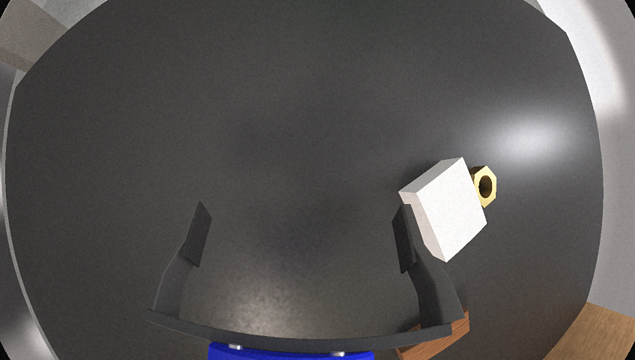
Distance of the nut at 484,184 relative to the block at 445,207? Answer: 86 mm
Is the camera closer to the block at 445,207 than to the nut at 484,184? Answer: yes
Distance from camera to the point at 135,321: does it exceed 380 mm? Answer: no
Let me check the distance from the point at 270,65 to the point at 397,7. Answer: Close to 176 mm.
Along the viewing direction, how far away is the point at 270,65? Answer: It's about 186 mm away.
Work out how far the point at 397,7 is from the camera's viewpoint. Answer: Roughly 201 mm from the viewpoint.
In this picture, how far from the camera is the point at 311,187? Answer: Approximately 188 mm.
